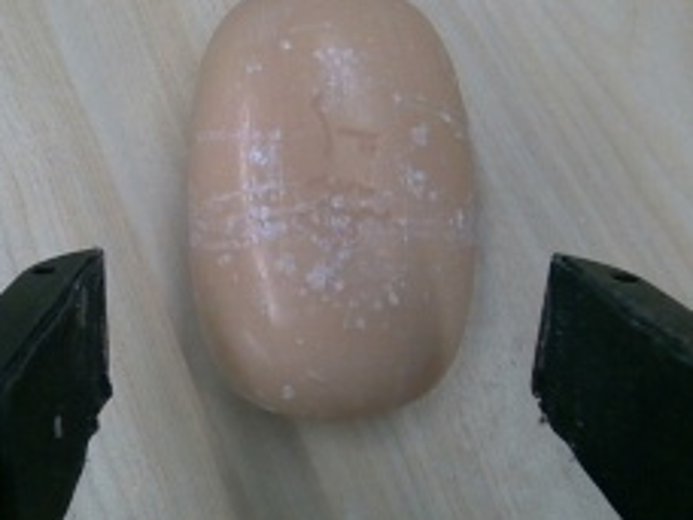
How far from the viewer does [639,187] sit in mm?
169

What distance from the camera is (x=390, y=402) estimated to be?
13.0cm

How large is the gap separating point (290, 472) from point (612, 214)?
0.097 metres

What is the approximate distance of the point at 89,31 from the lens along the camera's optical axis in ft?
0.488

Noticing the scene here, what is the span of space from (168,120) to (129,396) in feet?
0.209

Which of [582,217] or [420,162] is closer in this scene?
[420,162]

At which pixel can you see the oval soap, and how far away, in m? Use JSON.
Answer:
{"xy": [329, 190], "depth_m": 0.126}

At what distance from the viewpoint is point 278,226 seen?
124mm

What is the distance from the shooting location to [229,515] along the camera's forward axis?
14.1cm

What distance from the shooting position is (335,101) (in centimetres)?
13.0

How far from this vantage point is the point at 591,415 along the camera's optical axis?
91 mm

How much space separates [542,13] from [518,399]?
95 mm

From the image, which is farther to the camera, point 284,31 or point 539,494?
point 539,494

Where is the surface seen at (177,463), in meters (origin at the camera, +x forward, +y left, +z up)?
(0.140, 0.037, -0.044)

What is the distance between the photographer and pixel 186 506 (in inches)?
5.49

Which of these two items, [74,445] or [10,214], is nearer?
[74,445]

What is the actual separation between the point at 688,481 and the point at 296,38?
0.327 feet

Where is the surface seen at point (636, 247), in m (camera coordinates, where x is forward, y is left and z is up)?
(0.167, -0.068, 0.003)
